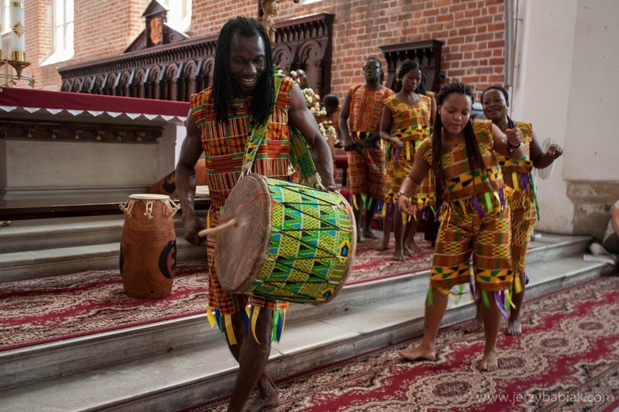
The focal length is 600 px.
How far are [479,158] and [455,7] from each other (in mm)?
4564

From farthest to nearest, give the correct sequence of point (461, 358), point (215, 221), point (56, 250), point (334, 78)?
point (334, 78), point (56, 250), point (461, 358), point (215, 221)

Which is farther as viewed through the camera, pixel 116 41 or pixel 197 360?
pixel 116 41

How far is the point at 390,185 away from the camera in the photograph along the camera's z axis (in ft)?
17.4

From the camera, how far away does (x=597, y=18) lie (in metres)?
6.41

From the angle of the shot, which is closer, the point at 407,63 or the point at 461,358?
the point at 461,358

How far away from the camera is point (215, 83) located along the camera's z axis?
7.21 feet

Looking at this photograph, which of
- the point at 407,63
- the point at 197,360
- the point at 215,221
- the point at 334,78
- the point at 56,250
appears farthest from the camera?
the point at 334,78

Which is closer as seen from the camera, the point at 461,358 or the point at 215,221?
the point at 215,221

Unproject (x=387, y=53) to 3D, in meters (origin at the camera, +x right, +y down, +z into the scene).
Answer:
(0.98, -1.90, 7.50)

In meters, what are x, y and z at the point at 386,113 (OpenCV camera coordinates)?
(0.67, -0.79, 5.16)

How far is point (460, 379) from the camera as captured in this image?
314cm

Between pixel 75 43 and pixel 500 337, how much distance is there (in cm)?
1295

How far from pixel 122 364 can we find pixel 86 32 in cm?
1253

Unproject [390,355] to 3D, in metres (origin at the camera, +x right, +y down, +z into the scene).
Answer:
(0.47, 0.87, 3.47)

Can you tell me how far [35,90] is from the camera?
4293mm

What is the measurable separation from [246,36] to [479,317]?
2.70 metres

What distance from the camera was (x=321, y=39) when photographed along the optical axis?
27.7 ft

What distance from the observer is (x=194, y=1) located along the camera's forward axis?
10.7 m

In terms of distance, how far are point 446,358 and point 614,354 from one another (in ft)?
3.58

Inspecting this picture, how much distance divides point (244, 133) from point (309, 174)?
32 centimetres

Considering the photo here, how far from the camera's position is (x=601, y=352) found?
145 inches

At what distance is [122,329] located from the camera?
282cm
